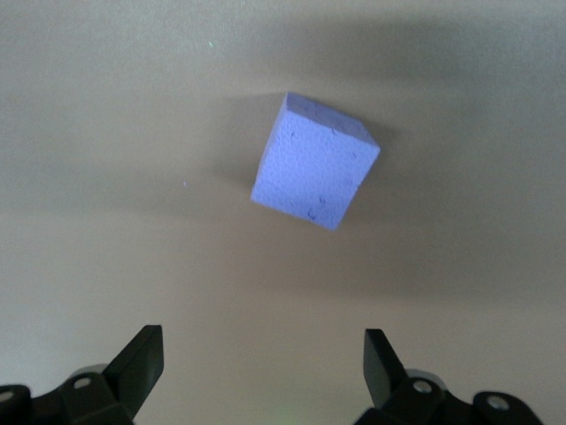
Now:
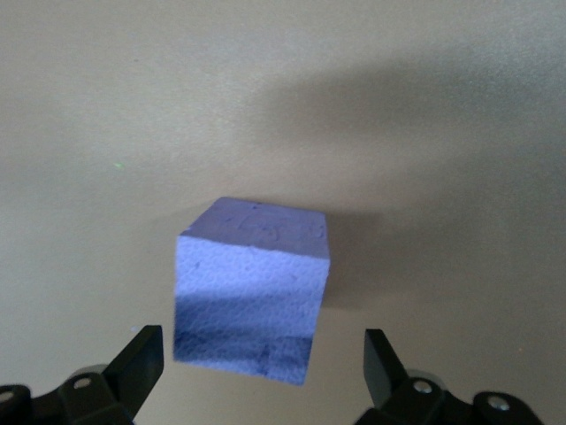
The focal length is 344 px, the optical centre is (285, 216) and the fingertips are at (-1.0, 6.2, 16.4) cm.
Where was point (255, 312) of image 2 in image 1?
[320, 174]
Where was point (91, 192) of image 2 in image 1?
[182, 62]
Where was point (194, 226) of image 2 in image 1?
[289, 106]
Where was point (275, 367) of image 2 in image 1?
[321, 215]
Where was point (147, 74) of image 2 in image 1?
out of view
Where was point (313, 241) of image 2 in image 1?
[365, 136]
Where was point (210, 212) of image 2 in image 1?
[290, 100]
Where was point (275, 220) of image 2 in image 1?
[334, 117]
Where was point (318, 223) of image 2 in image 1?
[362, 127]
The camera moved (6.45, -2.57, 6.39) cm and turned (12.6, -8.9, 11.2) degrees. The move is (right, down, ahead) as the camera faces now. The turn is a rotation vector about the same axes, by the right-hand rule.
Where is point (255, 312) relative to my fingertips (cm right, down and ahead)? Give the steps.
In image 1: (320, 174)
Lens distortion: small
Corrected for the turn = (320, 174) rotated by (-12.6, 8.9, -11.2) degrees = (373, 238)
Disparity in x = 373 - 255 = 118 px
Pixels from centre = 373 - 285 = 88 px
Depth = (focal length × move right - pixels from centre × move ahead) / disparity = (344 × 6.45 - 88 × 6.39) / 118 = (2218.8 - 562.32) / 118 = 1656.48 / 118 = 14.0 cm
Right of the camera = (x - centre x) × depth / focal length = (255 - 285) × 14.0 / 344 = -1.2 cm
Down from the camera = (y - centre y) × depth / focal length = (312 - 216) × 14.0 / 344 = 3.9 cm
Offset = (right, down, depth) - fingertips = (-1.2, 3.9, 14.0) - (-1.0, 6.2, 16.4) = (-0.2, -2.3, -2.4) cm
Would closing now pinch that exact spot? no
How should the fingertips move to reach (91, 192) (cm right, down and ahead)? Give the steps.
In image 1: (182, 62)
Lens distortion: small
Corrected for the turn = (182, 62) rotated by (-12.6, 8.9, -11.2) degrees = (224, 165)
Disparity in x = 224 - 91 = 133 px
Pixels from centre = 224 - 285 = -61 px
Depth = (focal length × move right - pixels from centre × move ahead) / disparity = (344 × 6.45 - (-61) × 6.39) / 133 = (2218.8 - (-389.79)) / 133 = 2608.59 / 133 = 19.6 cm
Right of the camera ≈ -11.2 cm
Down from the camera ≈ -1.4 cm
Offset = (right, down, depth) - fingertips = (-11.2, -1.4, 19.6) - (-1.0, 6.2, 16.4) = (-10.2, -7.6, 3.2) cm
Would closing now pinch that exact spot? no
